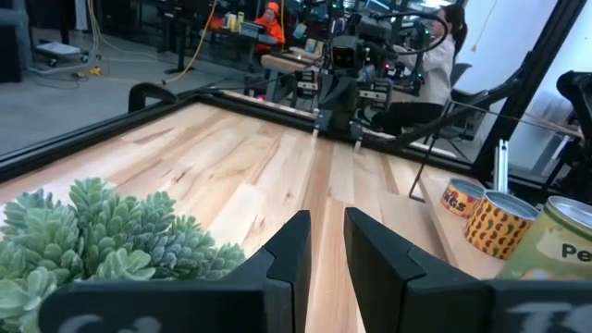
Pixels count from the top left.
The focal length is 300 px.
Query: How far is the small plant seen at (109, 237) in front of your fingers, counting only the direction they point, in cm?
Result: 1.4 cm
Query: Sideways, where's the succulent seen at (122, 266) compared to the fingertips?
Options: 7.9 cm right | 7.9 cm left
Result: 7.9 cm left
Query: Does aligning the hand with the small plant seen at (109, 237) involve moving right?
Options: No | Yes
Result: No
